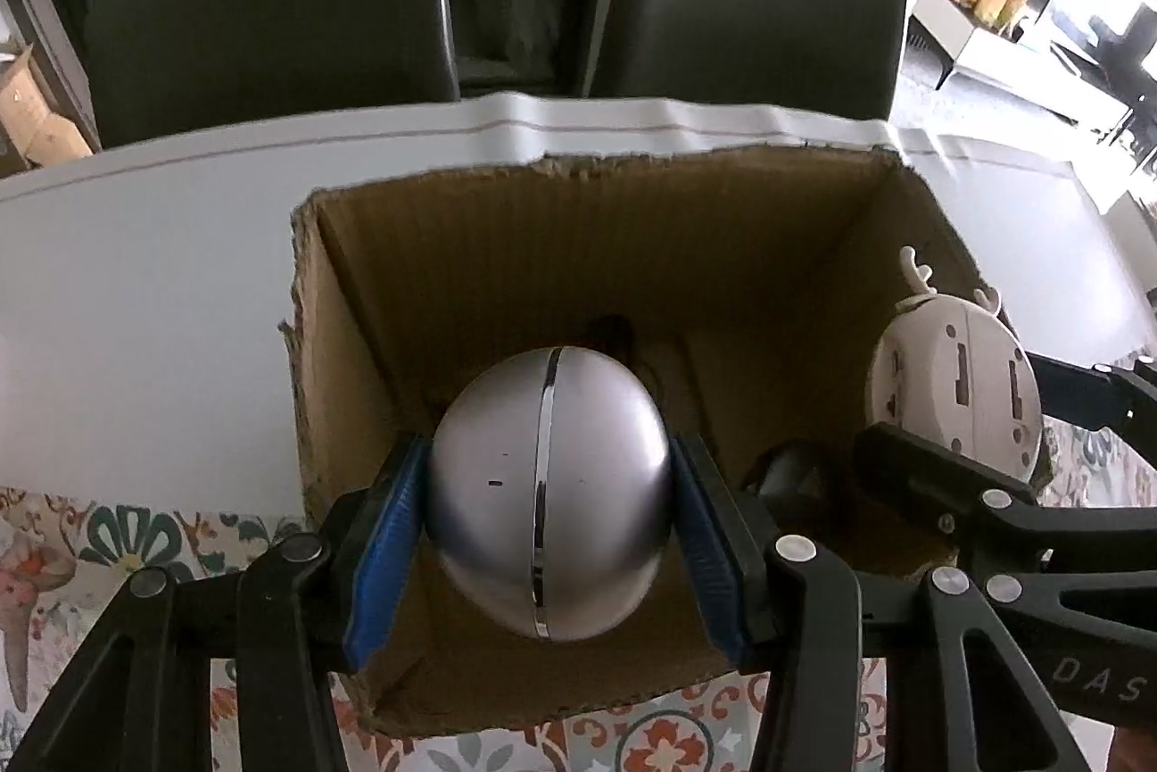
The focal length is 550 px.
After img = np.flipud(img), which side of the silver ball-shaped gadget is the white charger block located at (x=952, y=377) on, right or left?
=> Right.
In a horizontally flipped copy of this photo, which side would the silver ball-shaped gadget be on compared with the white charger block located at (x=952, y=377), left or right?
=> Right.
